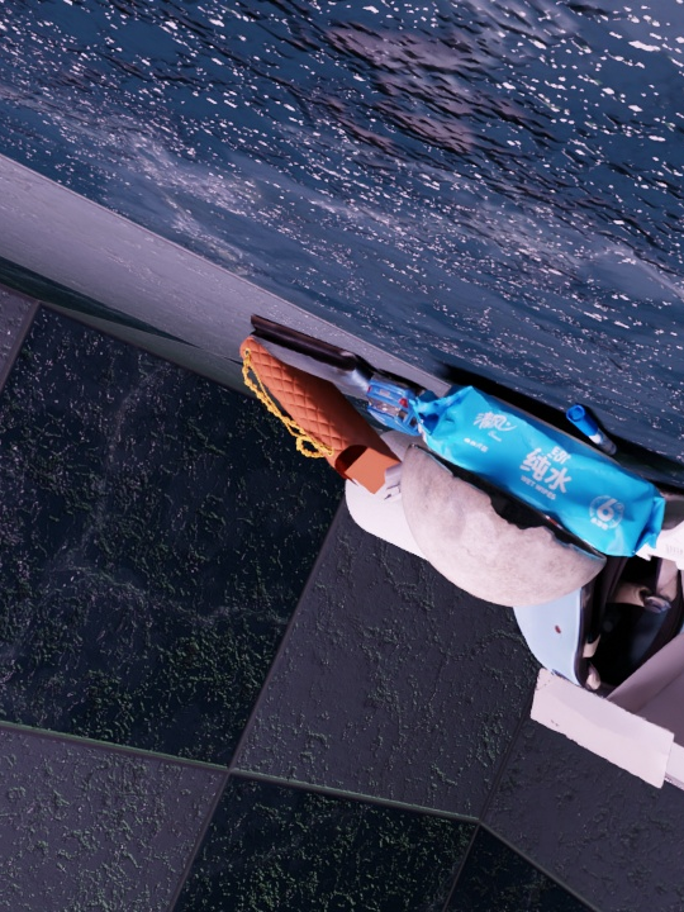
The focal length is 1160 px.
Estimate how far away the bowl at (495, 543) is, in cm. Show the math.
Opposite edges: (397, 453), (596, 576)
Physical size ≈ 18.3 cm
Size in the image = √((596 - 397)² + (576 - 453)²) = 234 px
Distance = focal length × physical size / size in the image = 1160 × 18.3 / 234 = 90.7 cm
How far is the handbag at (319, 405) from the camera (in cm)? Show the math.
Opposite edges: (246, 338), (380, 489)
Physical size ≈ 20.4 cm
Size in the image = √((380 - 246)² + (489 - 338)²) = 202 px
Distance = focal length × physical size / size in the image = 1160 × 20.4 / 202 = 117.1 cm
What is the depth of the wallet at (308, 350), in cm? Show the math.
Opposite edges: (250, 324), (369, 382)
Physical size ≈ 12.3 cm
Size in the image = √((369 - 250)² + (382 - 324)²) = 132 px
Distance = focal length × physical size / size in the image = 1160 × 12.3 / 132 = 108.1 cm
